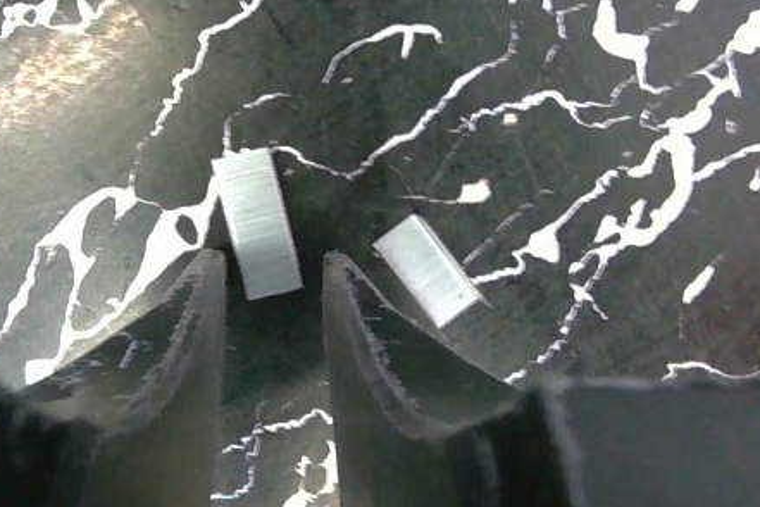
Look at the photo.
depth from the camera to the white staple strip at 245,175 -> approximately 15.1 centimeters
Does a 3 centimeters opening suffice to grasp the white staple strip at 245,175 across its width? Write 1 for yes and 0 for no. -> 1
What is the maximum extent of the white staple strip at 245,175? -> approximately 3.3 centimeters
